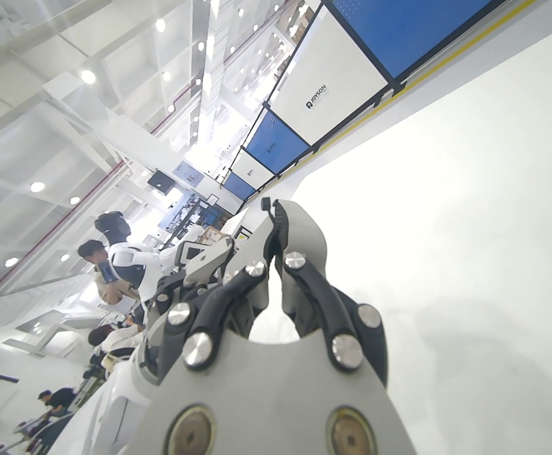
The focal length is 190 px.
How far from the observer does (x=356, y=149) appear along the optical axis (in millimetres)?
491

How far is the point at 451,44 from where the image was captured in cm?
173.3

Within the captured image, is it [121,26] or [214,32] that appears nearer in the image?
[121,26]

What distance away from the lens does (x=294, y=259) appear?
0.09 m

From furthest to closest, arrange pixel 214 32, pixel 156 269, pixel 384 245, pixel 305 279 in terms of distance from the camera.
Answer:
pixel 214 32 > pixel 156 269 > pixel 384 245 > pixel 305 279

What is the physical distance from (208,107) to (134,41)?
184.3 cm

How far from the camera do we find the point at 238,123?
5.17 m

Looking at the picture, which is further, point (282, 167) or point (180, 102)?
point (180, 102)

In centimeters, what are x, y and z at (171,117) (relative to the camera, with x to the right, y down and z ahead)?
(-258.7, -213.2, 425.3)

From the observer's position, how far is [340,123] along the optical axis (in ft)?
8.52

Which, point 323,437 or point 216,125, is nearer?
point 323,437

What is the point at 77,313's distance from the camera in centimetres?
312.7

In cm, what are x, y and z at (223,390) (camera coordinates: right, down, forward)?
(-1.7, 4.6, 5.0)

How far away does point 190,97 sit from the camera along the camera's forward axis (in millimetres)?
4432

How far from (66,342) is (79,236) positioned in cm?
189.0

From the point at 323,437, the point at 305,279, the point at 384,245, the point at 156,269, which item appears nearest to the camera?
the point at 323,437

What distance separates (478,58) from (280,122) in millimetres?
2202

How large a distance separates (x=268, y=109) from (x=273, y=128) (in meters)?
0.30

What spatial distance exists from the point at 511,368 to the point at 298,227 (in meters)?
0.16

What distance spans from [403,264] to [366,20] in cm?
246.9

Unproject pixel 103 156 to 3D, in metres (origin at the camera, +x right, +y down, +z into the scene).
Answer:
(-3.496, -1.098, 3.648)

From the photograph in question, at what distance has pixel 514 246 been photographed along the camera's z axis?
0.15 m

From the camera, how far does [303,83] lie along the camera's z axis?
7.913ft
